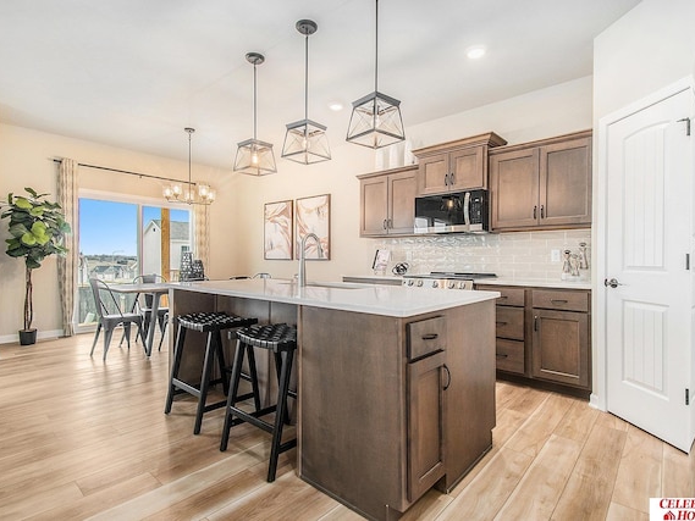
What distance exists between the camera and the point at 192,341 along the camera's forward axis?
309cm

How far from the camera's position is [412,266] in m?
4.78

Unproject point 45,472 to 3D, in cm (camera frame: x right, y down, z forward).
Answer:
(-155, 110, 196)

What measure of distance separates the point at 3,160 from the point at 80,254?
1.47m

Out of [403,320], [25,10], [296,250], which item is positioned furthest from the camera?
[296,250]

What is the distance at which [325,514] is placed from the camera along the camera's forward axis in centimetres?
164

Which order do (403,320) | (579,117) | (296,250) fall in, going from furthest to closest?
(296,250)
(579,117)
(403,320)

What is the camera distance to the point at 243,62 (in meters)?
3.31

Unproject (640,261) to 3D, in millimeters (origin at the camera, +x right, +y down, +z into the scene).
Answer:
(1917, 8, 2487)

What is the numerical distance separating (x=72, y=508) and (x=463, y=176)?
3.78 metres

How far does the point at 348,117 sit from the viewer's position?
4551 mm

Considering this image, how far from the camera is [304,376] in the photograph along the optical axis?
1.90 m

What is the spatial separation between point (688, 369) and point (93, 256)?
6.82 meters

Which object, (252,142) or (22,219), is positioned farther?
(22,219)

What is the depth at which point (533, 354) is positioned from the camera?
322 cm

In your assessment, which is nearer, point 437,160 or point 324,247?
point 437,160

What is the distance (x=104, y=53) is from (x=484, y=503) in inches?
162

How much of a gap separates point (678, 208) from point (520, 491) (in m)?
1.85

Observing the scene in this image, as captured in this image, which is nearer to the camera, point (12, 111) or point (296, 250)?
point (12, 111)

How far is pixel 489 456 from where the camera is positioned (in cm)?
210

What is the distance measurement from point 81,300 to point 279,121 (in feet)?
12.9

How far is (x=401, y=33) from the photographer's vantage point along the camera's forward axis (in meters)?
2.86

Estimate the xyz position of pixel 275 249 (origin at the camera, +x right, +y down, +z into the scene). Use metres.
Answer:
(-1.26, -0.19, 6.63)
